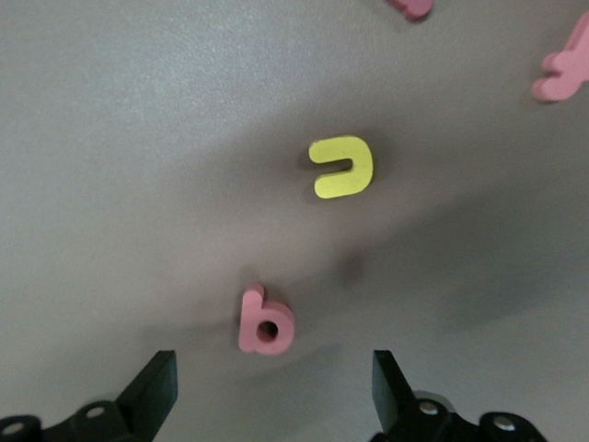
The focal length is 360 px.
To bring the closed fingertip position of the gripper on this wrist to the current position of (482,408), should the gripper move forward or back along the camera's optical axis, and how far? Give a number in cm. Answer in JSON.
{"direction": "forward", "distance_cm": 2.2}

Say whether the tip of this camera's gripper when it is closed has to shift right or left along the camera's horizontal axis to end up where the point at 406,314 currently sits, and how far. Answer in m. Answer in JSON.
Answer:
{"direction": "right", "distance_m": 0.062}

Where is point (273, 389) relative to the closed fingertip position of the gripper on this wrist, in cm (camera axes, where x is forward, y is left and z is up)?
(1.8, 0.2, -2.2)

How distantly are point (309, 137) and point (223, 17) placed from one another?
0.055 m

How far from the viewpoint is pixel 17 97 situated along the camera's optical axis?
0.140m

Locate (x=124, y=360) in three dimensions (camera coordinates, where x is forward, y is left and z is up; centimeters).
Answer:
(17.7, 8.6, -6.8)

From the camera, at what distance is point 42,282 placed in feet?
0.539

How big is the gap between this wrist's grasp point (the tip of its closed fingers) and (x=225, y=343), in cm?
2.7

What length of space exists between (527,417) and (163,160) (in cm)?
22.3

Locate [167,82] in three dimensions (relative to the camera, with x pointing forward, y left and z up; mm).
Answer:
(139, 51, 56)

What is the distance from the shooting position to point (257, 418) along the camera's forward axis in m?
0.188

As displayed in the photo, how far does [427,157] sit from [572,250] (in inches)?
3.23

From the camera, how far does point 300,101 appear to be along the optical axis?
141 millimetres

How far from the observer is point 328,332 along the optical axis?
0.565ft

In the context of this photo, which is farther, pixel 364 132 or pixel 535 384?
pixel 535 384

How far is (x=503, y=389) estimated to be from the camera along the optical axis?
7.18 inches

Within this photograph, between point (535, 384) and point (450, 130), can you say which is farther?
point (535, 384)

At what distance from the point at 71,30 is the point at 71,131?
0.037 m

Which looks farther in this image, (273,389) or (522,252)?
(273,389)

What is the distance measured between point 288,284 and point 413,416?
78 mm

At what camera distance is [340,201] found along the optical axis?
6.03 inches

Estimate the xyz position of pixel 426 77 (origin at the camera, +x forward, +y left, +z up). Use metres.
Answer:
(0.139, -0.051, 0.058)

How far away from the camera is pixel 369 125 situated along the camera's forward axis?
0.144 metres

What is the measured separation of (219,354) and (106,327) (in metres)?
0.056

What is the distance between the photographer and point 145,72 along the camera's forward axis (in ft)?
0.452
